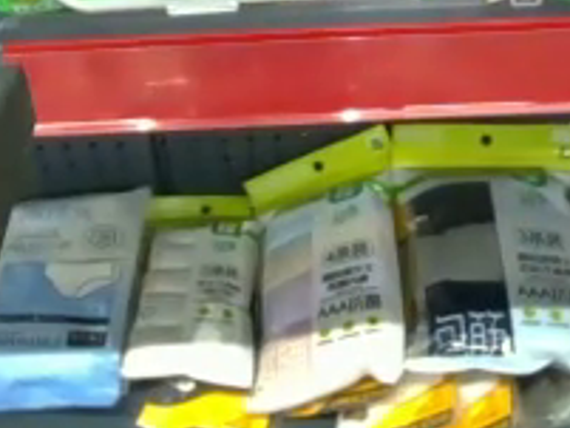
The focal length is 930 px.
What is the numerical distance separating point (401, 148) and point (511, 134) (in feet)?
0.32

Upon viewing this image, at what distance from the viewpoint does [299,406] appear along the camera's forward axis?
2.405 feet

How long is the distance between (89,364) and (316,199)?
0.23 metres

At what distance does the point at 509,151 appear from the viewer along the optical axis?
2.663 feet

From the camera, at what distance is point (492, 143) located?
81.3cm

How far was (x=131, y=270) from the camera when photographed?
0.79 metres

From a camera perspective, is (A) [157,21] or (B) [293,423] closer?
(A) [157,21]

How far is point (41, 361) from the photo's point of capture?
2.436 ft

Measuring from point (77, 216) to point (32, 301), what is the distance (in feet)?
0.29

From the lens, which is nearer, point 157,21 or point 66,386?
point 157,21

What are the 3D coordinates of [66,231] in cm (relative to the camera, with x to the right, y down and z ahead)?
(-18.8, 1.3, 81.2)

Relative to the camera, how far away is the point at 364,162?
0.81 meters

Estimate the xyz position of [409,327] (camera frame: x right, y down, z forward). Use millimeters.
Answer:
(97, 86, 726)

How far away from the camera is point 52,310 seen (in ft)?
2.51

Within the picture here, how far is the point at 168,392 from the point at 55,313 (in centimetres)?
11.1

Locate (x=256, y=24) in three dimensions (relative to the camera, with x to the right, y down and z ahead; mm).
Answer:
(-12, -79, 380)

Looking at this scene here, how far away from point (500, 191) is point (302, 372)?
0.745 feet

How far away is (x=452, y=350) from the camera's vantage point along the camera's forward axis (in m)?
0.69

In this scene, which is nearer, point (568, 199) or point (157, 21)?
point (157, 21)

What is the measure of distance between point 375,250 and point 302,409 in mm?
137

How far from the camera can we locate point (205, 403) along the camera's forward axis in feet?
2.47
